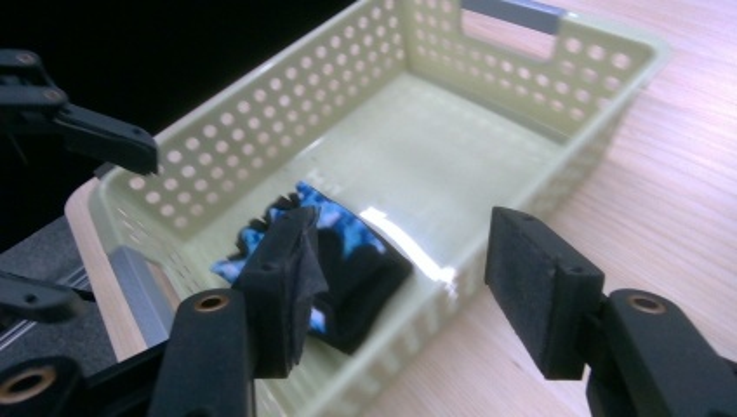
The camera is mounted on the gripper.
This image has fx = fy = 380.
**Question:** how about the spot at 348,252, is it farther than 50 cm from the camera
**Answer:** nope

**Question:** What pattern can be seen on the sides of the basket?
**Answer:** The sides have rows of small round holes.

**Question:** how much farther is the basket at 522,79 compared to pixel 249,271
Report lengths in centimetres. Leave out the unit.
**Answer:** 20.8

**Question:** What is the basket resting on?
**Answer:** A light wood-grain surface

**Question:** Is pixel 91,235 nearer to the point the photo was taken from than pixel 715,218?
**Answer:** nope

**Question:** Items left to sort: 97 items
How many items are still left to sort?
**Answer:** There are 97 items left to sort.

**Question:** Quick check: how far is pixel 91,235 from the spot at 348,252, in centimetres? Leave out the unit.
**Answer:** 25.8

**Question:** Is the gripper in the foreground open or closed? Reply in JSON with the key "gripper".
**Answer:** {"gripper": "open"}

